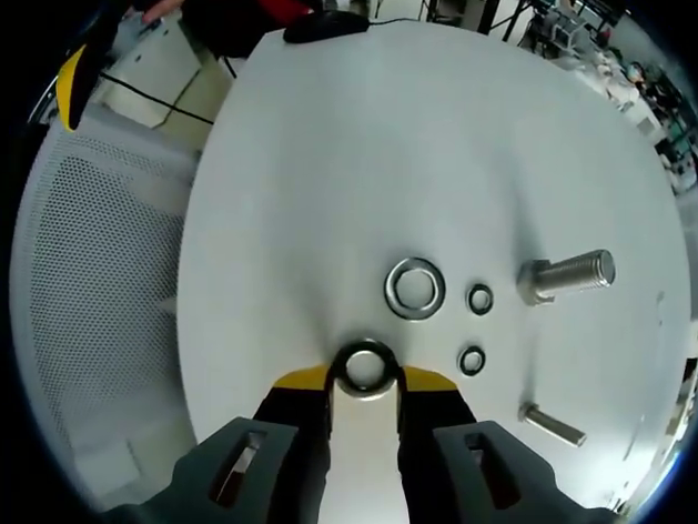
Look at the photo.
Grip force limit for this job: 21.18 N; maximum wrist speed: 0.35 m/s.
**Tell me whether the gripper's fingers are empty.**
No, the gripper is holding a metal ring.

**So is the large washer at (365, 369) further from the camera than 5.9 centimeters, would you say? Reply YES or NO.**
YES

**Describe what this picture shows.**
A gripper with black and yellow fingertips holds a metal ring over a white table with other metal rings and two bolts, with a white mesh surface to the left and a cluttered room behind.

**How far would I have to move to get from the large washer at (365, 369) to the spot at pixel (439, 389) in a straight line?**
~4.9 centimeters

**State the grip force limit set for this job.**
21.18 N

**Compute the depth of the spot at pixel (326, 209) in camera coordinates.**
~14.0 centimeters

